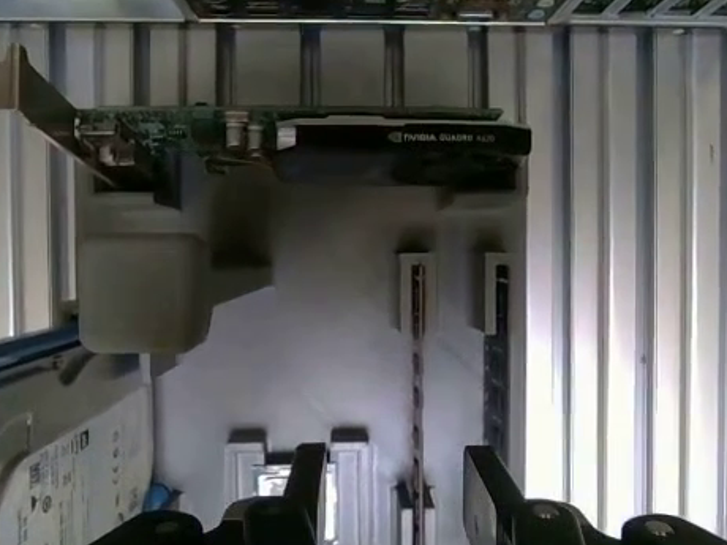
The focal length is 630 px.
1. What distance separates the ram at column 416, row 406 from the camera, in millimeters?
286 millimeters or so.
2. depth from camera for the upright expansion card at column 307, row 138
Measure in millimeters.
Approximately 211 millimeters.
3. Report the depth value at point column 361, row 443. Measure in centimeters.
I'd say 27.9 centimeters.
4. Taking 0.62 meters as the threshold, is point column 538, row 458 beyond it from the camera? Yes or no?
No
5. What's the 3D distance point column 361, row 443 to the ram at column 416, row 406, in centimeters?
Estimated: 3.0 centimeters.
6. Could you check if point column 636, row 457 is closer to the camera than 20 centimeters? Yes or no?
No
